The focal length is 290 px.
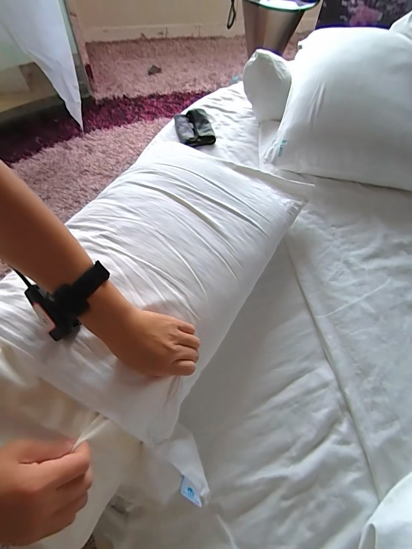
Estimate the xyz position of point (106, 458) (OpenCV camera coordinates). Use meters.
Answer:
(-0.116, 0.215, 0.345)

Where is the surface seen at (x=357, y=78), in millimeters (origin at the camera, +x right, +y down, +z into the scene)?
(415, -535, 782)

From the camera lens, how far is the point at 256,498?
0.464 metres

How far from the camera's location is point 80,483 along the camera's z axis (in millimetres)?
272

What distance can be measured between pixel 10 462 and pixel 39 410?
7.5 centimetres

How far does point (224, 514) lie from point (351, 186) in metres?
0.805

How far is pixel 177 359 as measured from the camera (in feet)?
1.174

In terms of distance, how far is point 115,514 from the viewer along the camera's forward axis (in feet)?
1.539

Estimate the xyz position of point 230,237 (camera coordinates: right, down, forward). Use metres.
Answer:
(0.046, -0.069, 0.536)

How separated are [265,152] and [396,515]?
2.695 ft

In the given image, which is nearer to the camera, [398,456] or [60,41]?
[398,456]

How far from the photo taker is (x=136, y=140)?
1623 millimetres

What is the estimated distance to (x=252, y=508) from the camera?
459 mm

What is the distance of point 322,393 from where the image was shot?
0.544 meters

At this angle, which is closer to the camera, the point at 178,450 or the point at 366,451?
the point at 178,450

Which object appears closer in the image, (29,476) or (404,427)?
(29,476)

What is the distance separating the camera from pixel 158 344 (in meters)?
0.352

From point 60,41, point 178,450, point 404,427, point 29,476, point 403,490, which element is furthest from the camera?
point 60,41

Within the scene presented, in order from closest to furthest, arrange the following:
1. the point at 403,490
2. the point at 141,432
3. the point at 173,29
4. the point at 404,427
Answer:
the point at 141,432 → the point at 403,490 → the point at 404,427 → the point at 173,29

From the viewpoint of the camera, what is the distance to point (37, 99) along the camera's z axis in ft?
5.590

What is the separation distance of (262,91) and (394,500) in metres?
1.076

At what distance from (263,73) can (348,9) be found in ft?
4.383

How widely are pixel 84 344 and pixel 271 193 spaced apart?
502mm
